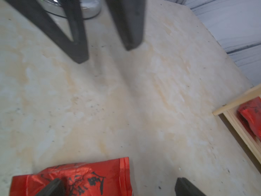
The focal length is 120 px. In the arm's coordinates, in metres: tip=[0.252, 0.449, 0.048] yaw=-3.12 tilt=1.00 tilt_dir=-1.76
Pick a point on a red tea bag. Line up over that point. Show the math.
Red tea bag: at (93, 182)
Going straight down, the gripper lands at: (118, 180)
Offset right in the image ≈ -0.022 m
Offset up in the image ≈ -0.002 m
Image right, in the arm's axes = (cos(yaw), sin(yaw)) = (cos(-3.12), sin(-3.12)) = (-1.000, -0.022)
Image up, in the arm's axes = (-sin(yaw), cos(yaw)) = (0.022, -1.000)
Move = offset right × image right + offset up × image up = -0.022 × (-1.000, -0.022) + (-0.002) × (0.022, -1.000) = (0.022, 0.002) m
New position = tip + move = (0.252, 0.449) + (0.022, 0.002) = (0.274, 0.451) m
Distance to move = √(0.022² + 0.002²) = 0.022 m
Lined up already (within 0.02 m)? 0.022 ≥ 0.02, so no
